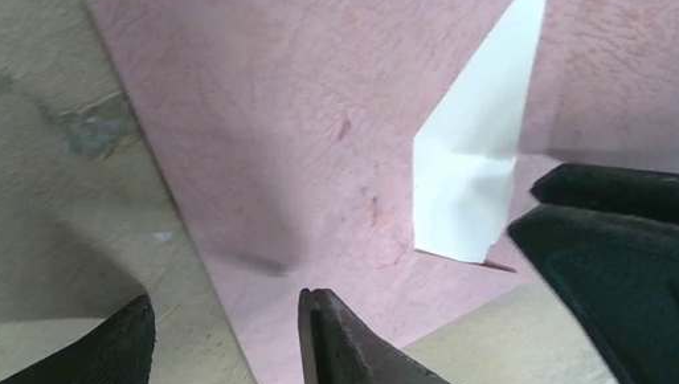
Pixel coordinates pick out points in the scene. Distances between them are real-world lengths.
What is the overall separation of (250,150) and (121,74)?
0.035 meters

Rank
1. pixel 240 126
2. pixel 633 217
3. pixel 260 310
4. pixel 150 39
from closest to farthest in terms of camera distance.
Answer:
1. pixel 150 39
2. pixel 240 126
3. pixel 633 217
4. pixel 260 310

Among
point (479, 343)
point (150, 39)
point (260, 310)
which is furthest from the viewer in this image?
point (479, 343)

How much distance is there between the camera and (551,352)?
31.1 cm

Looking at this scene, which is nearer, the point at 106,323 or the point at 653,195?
the point at 106,323

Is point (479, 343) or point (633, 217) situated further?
point (479, 343)

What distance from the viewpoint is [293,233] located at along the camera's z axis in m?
0.152

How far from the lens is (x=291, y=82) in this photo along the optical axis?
122mm

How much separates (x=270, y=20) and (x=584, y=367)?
12.58 inches

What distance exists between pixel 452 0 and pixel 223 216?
7.2 centimetres

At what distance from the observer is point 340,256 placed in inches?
6.61

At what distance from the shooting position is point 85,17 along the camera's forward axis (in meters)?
0.093

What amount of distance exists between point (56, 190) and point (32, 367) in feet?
0.125

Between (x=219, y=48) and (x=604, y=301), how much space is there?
0.106 m

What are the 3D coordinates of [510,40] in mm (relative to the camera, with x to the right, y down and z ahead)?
(41, -37, 147)

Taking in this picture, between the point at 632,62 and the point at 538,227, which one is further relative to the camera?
the point at 632,62

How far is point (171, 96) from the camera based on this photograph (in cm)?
11.0

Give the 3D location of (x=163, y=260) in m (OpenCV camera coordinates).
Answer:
(-0.044, 0.017, 0.136)

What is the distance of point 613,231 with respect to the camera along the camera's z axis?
0.137 meters

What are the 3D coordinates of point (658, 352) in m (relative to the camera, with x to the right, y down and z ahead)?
(0.072, 0.037, 0.139)

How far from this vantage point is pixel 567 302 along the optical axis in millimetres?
149

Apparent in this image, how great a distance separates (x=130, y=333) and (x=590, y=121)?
0.149 m

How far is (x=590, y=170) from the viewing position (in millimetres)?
166
